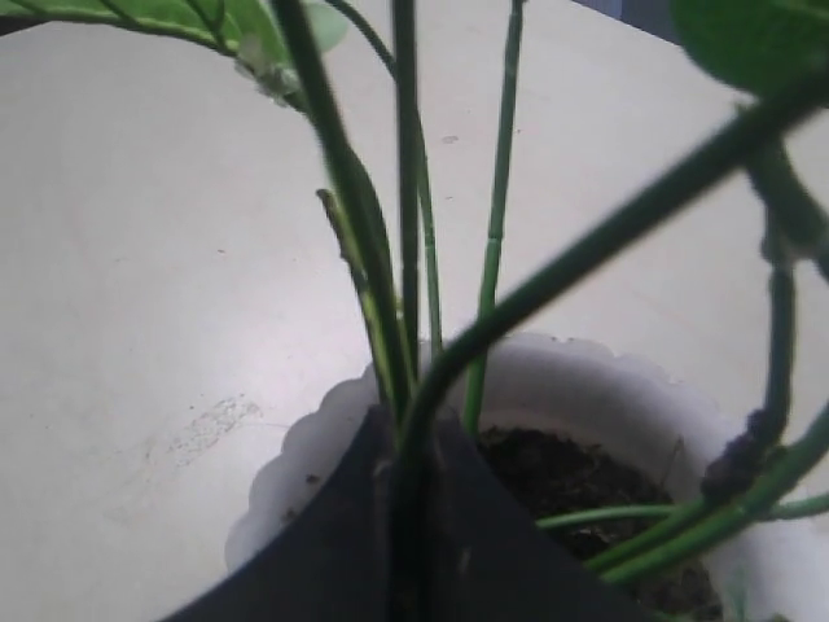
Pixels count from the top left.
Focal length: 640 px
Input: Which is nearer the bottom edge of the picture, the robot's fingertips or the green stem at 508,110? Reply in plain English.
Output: The robot's fingertips are nearer the bottom of the picture than the green stem at 508,110.
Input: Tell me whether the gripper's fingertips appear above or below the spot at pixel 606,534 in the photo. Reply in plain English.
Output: The gripper's fingertips appear above the spot at pixel 606,534 in the photo.
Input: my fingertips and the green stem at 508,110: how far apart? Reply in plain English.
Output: roughly 10.6 inches
